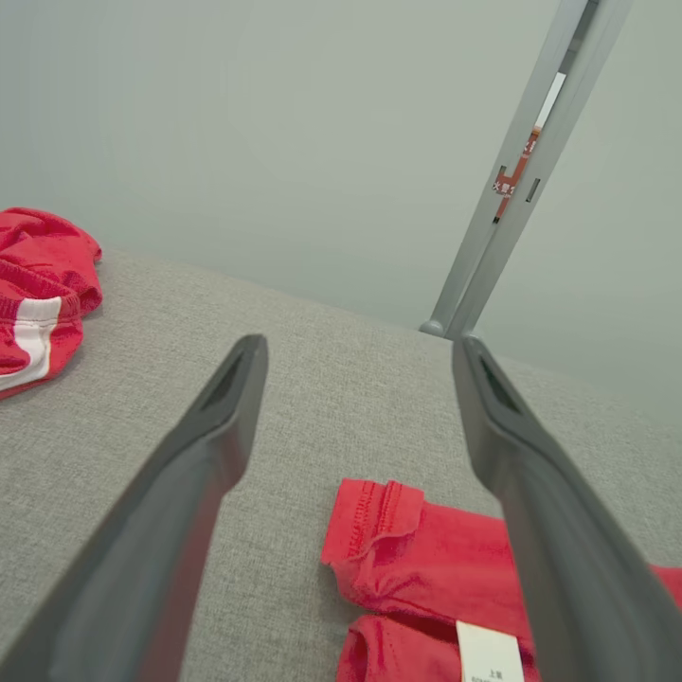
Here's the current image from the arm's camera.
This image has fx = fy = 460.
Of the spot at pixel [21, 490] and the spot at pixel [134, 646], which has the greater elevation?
spot at pixel [134, 646]

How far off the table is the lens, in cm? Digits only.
20.0

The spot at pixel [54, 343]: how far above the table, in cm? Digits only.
1.6

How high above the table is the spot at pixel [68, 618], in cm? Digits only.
13.9

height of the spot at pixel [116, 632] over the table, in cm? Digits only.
13.9

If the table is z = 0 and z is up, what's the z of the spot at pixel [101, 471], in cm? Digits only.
0.0

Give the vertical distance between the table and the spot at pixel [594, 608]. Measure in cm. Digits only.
15.3

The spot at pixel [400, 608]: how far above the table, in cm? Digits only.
2.6

